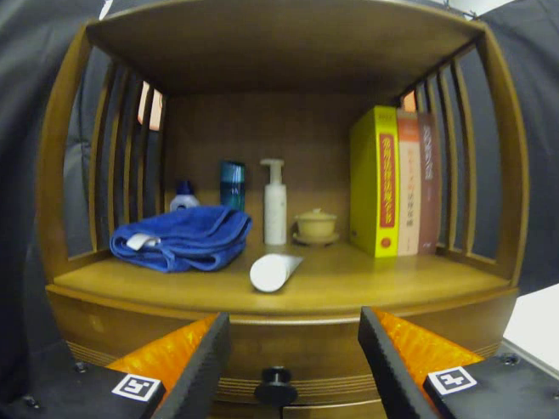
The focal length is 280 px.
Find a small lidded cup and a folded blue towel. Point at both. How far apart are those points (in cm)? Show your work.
Small lidded cup: at (315, 224), depth ≈ 56.3 cm
Folded blue towel: at (183, 237), depth ≈ 37.0 cm
Offset in the image plane ≈ 20.0 cm
Depth offset = 56.3 - 37.0 = 19.3 cm
Distance = √(offset in the image plane² + depth offset²) = √(20.0² + 19.3²) = 27.8 cm
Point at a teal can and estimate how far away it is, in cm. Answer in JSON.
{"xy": [232, 184], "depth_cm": 60.1}
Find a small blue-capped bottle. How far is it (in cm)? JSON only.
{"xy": [183, 196], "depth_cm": 61.8}
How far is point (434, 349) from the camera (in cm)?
9.3
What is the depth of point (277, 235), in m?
0.61
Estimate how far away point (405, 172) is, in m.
0.46
